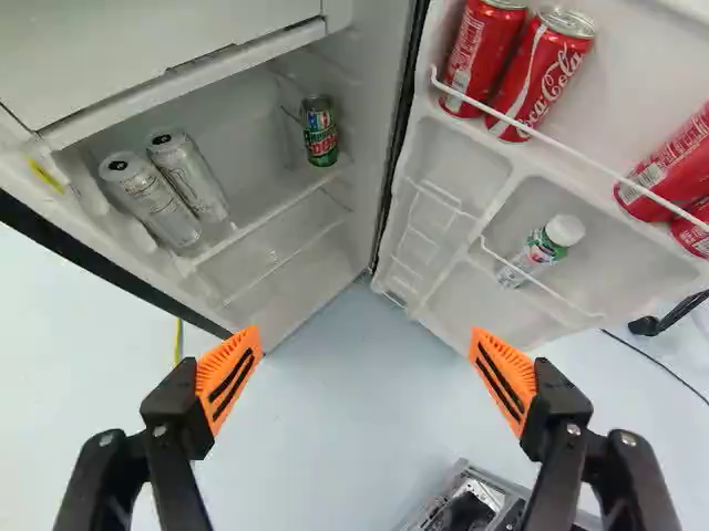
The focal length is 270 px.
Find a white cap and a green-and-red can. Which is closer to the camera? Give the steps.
White cap: pixel (565, 230), depth ≈ 32.6 cm
Green-and-red can: pixel (320, 133), depth ≈ 48.4 cm
Comparison: 32.6 < 48.4
Answer: white cap
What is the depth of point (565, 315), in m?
0.41
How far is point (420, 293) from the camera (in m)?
0.66
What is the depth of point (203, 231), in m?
0.48
